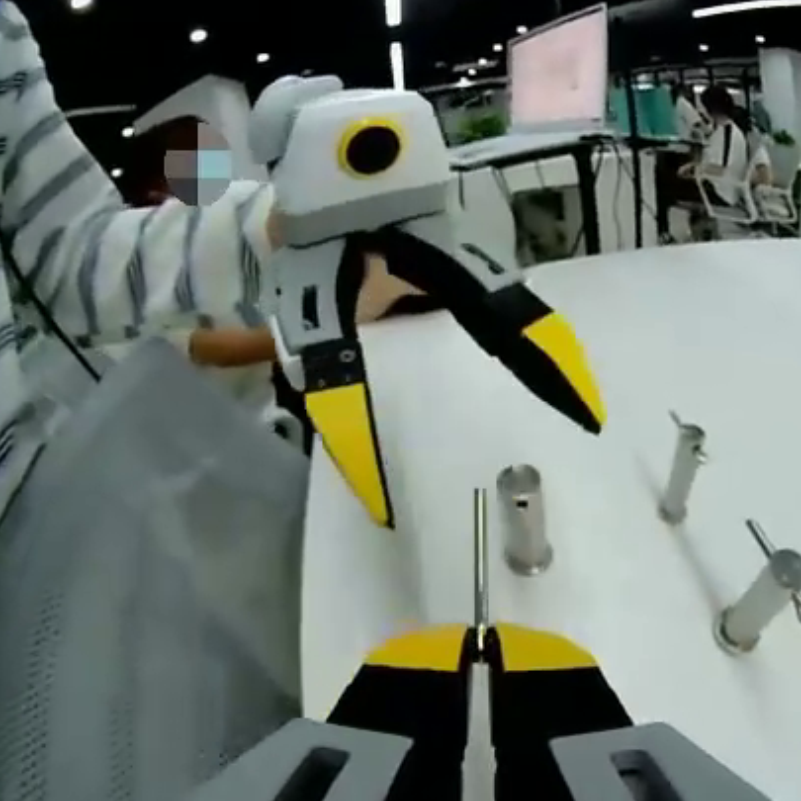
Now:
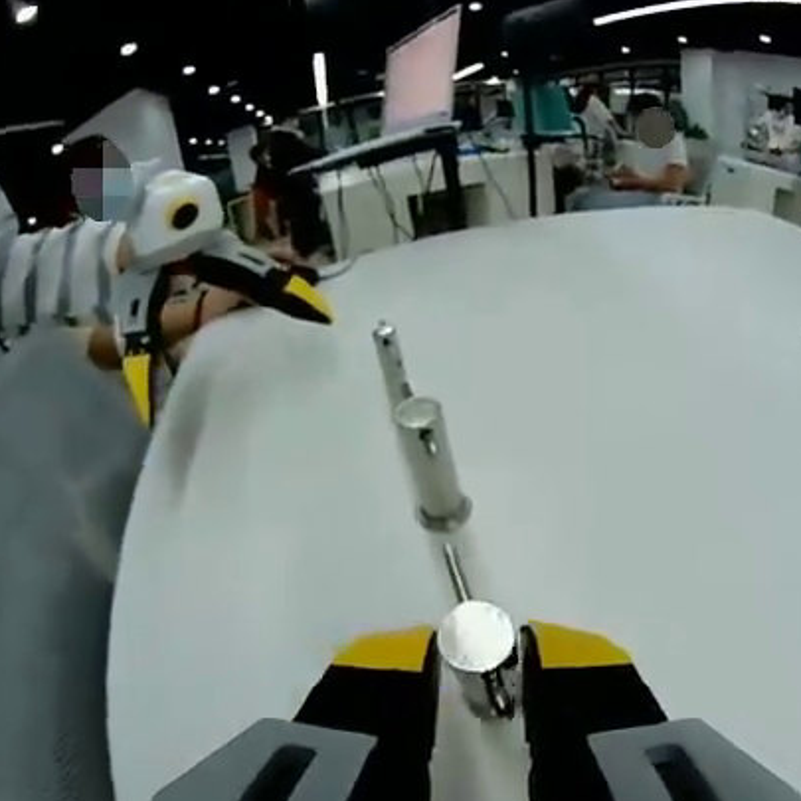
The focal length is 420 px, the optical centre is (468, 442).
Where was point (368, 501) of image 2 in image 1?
[650, 622]
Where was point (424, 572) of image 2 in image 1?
[719, 701]
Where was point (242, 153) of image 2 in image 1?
hidden
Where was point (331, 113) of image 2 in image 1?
hidden
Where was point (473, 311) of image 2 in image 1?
[684, 370]
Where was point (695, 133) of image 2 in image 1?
[783, 139]
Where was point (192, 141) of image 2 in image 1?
hidden
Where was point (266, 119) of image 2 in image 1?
hidden
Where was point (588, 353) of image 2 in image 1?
out of view
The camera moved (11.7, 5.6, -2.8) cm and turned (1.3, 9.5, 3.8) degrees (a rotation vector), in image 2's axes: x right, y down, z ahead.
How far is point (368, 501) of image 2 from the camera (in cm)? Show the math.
In image 1: (650, 622)
Lens distortion: too large to triangulate
Depth ≈ 21.8 cm
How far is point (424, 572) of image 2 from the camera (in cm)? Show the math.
In image 1: (719, 701)
Lens distortion: too large to triangulate
Depth ≈ 18.2 cm
